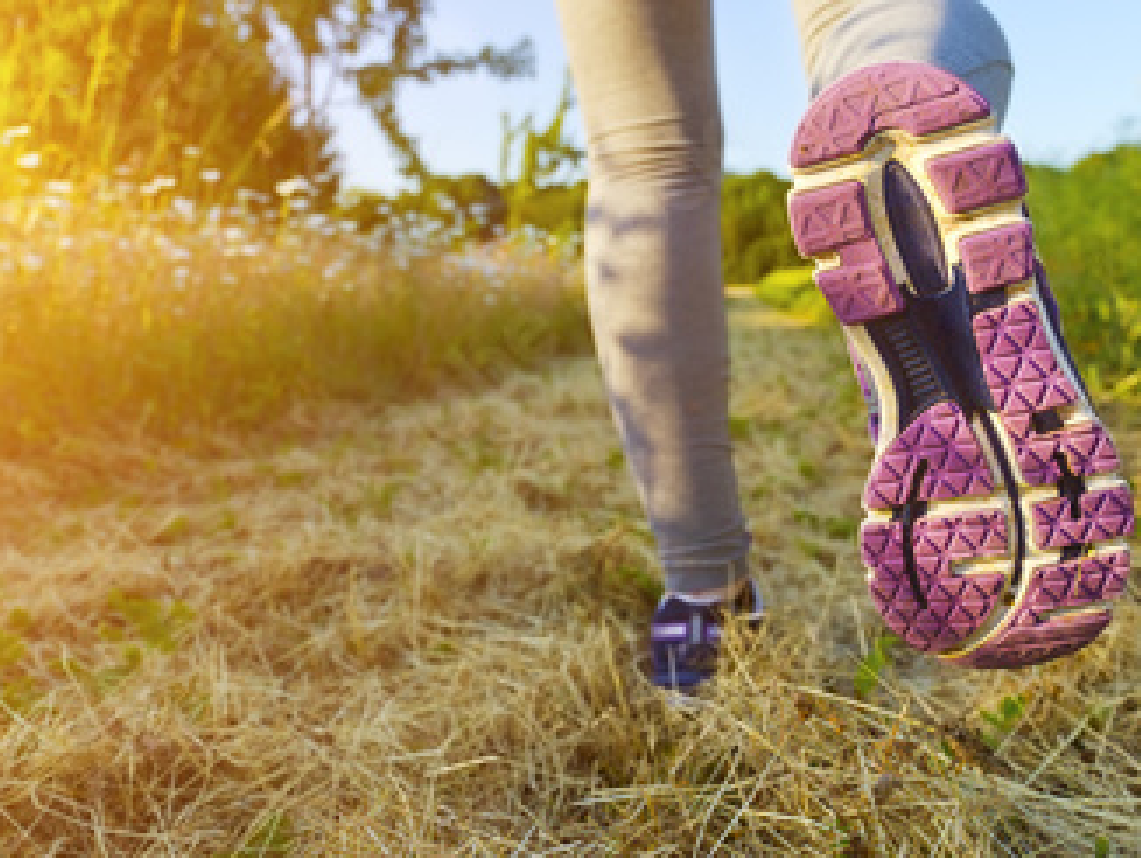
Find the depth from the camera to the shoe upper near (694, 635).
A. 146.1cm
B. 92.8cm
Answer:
B
